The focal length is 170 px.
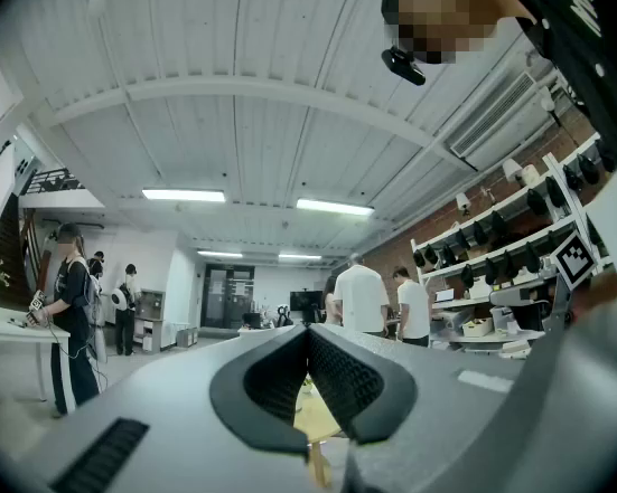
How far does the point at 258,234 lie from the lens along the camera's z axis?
167.73 inches

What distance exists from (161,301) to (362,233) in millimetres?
5064

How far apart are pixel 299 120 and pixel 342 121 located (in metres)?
0.459

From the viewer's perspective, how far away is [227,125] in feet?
4.975

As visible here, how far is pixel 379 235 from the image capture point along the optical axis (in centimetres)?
413.7

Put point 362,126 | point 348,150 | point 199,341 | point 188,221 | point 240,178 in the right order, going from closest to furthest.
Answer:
1. point 362,126
2. point 348,150
3. point 240,178
4. point 188,221
5. point 199,341

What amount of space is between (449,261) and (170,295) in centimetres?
531.2

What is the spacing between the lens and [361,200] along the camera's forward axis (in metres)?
2.997

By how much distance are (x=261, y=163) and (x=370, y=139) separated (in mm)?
1432

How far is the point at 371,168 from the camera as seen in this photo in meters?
2.217

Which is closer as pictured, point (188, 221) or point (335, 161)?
point (335, 161)

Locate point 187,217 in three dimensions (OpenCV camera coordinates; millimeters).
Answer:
(-2639, -616, 3229)

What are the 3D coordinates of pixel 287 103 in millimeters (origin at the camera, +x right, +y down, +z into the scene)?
(-211, -1407, 1354)

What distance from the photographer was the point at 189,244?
4264mm

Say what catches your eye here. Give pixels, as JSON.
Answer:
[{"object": "table", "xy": [315, 404]}]

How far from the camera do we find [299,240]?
4.773 meters

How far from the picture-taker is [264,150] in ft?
6.238

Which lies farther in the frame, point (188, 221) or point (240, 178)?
point (188, 221)
